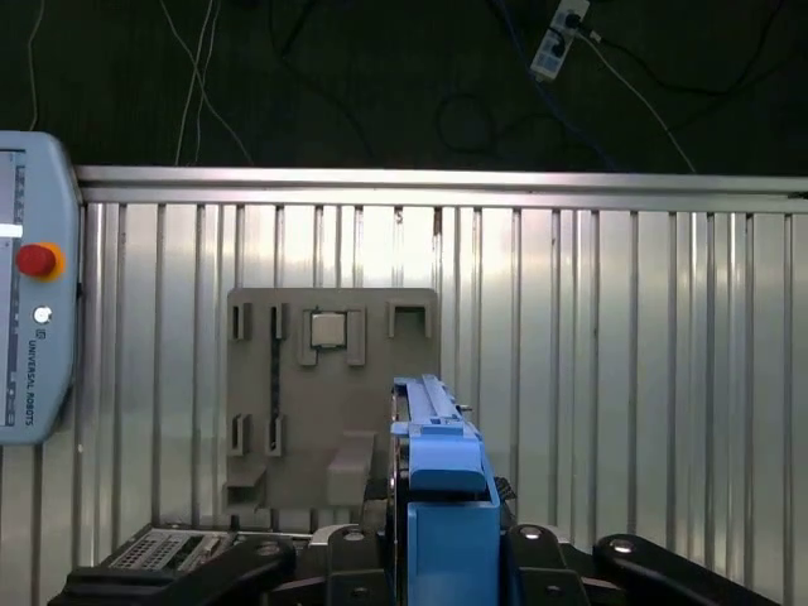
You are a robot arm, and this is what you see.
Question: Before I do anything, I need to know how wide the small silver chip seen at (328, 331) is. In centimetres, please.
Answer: 3.3

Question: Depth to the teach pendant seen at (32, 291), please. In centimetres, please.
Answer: 46.8

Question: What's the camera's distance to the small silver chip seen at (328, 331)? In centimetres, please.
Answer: 48.6

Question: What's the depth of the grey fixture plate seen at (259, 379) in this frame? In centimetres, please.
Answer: 49.3

